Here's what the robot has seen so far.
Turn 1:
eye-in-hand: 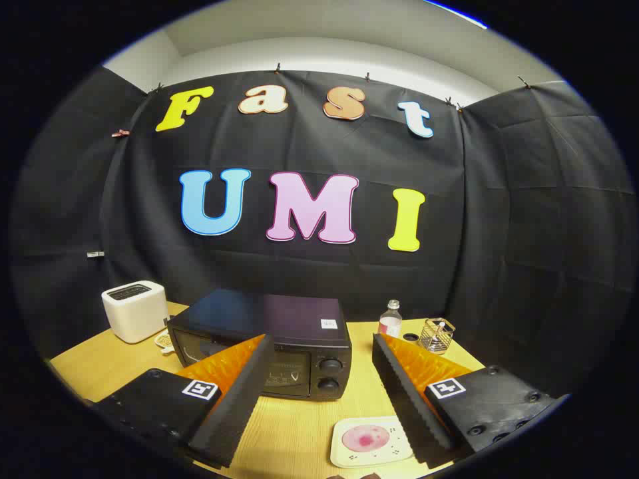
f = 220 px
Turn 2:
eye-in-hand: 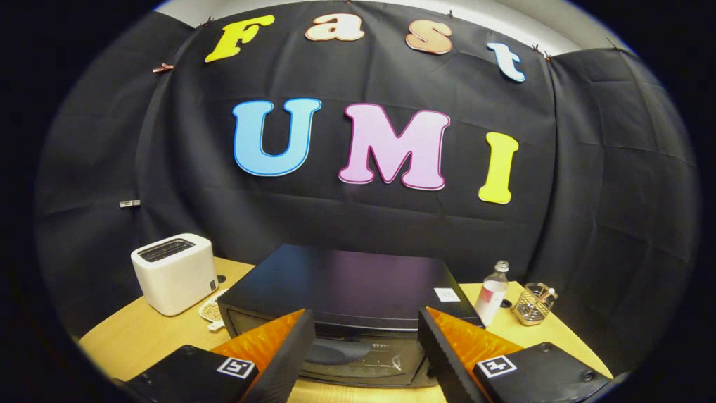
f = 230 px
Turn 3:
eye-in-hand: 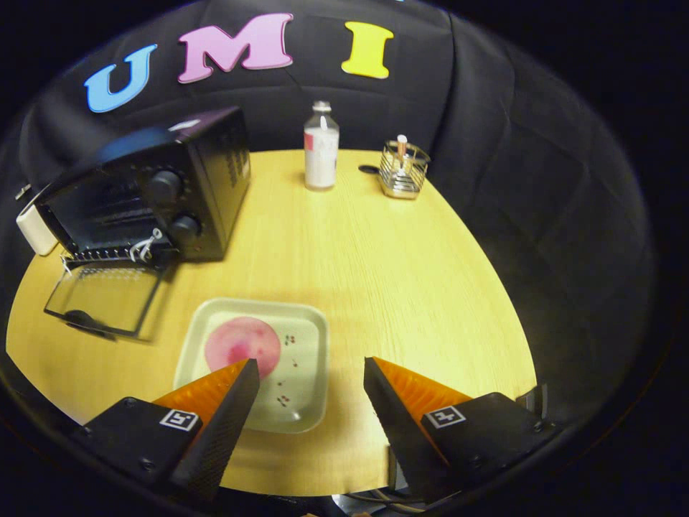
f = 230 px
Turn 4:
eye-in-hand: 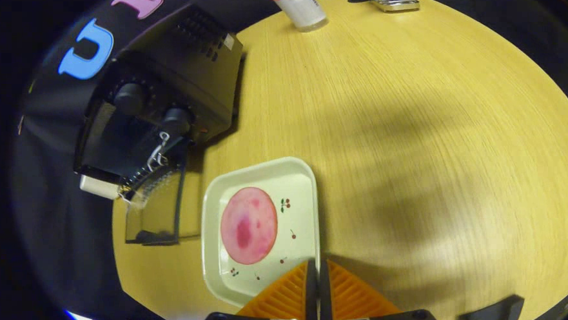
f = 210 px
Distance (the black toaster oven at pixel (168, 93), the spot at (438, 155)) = 26 centimeters
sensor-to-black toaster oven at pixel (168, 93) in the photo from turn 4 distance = 19 centimeters
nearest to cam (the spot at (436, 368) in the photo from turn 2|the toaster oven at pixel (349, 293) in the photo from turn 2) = The spot at (436, 368) in the photo from turn 2
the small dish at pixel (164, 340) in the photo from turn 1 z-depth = 43 centimeters
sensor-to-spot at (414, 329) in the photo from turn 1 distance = 68 centimeters
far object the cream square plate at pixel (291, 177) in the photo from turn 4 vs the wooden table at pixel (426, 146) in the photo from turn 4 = The cream square plate
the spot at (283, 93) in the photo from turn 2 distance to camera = 72 centimeters
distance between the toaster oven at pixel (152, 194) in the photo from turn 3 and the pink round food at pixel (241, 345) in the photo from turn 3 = 21 centimeters
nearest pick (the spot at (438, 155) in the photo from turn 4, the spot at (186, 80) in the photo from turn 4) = The spot at (438, 155) in the photo from turn 4
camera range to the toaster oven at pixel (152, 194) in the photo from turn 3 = 17 centimeters
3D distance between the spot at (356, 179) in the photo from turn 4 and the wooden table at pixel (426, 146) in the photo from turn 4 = 7 centimeters
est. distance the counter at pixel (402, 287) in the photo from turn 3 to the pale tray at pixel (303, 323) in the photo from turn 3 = 13 centimeters
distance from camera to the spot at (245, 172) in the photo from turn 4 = 21 centimeters
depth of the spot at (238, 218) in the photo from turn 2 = 74 centimeters
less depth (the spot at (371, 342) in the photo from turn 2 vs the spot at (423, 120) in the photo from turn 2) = The spot at (371, 342) in the photo from turn 2
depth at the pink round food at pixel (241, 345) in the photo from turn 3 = 21 centimeters
